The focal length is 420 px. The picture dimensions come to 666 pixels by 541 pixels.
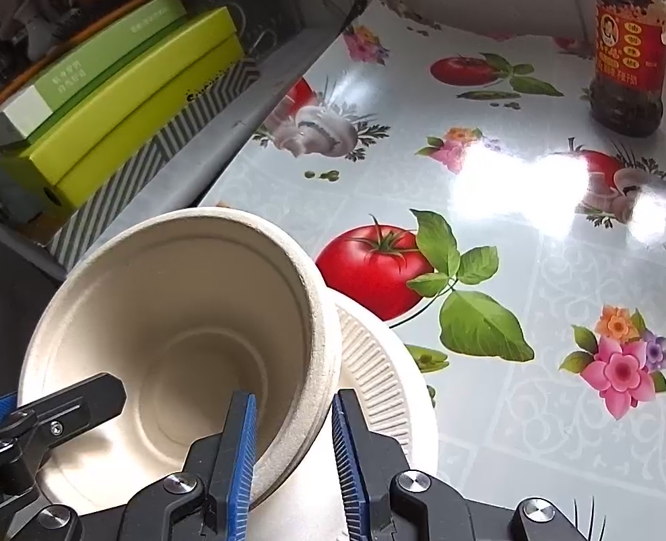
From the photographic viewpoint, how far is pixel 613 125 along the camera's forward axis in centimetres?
25.4

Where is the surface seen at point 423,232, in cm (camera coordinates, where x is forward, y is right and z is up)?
(23.9, 5.3, 2.3)

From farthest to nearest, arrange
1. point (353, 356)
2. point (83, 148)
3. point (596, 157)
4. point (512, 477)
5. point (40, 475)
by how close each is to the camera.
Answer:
point (83, 148) > point (596, 157) > point (353, 356) > point (512, 477) > point (40, 475)

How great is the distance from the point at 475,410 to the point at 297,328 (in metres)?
0.09

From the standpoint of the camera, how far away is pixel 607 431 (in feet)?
0.47

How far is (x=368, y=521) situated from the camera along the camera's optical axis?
0.07 meters

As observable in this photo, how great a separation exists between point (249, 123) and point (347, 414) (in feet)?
1.20

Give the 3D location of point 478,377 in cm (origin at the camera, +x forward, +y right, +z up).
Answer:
(17.7, 6.7, -4.8)

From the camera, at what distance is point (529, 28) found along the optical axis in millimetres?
402

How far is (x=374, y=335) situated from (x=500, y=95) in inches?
10.03

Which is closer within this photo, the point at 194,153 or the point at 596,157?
the point at 596,157

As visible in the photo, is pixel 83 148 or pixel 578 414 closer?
pixel 578 414

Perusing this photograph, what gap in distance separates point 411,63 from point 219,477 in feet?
1.32

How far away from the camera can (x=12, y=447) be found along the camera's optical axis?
0.08m

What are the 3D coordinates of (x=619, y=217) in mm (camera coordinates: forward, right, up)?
(208, 176, 34)

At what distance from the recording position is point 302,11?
53.5 centimetres

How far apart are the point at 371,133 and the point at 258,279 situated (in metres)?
0.20

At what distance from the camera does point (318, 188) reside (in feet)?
0.94

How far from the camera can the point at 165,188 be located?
0.36m

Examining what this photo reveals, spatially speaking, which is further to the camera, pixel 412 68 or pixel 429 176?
pixel 412 68

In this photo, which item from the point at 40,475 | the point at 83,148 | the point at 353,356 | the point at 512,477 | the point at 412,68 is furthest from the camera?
the point at 412,68

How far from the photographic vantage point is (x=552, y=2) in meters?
0.36

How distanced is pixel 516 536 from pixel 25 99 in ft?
1.40
